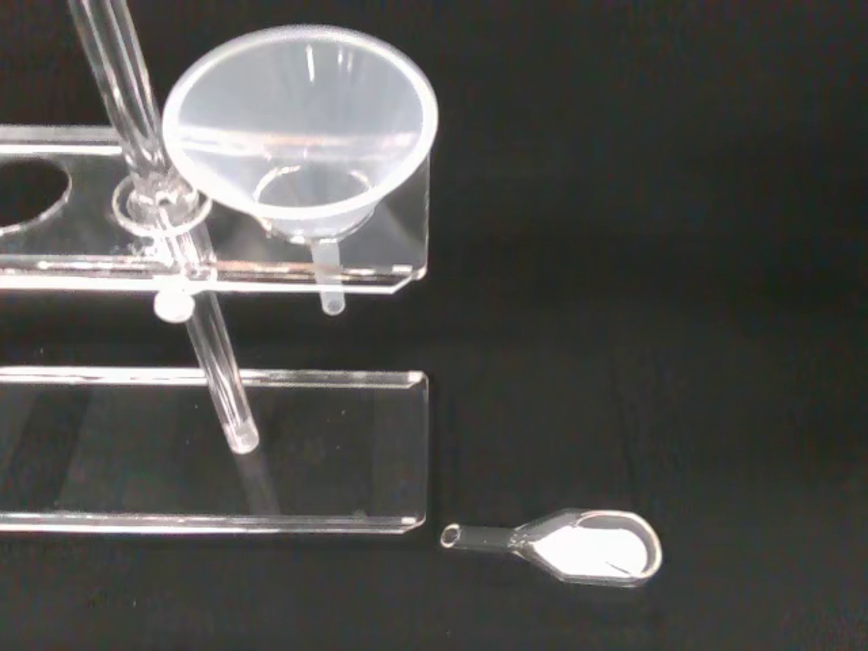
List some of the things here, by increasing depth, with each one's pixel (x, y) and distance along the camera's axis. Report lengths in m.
- clear glass tube: [105, 27], 0.251 m
- clear acrylic rack: [290, 159], 0.305 m
- glass weighing funnel: [303, 132], 0.307 m
- glass weighing funnel: [586, 547], 0.418 m

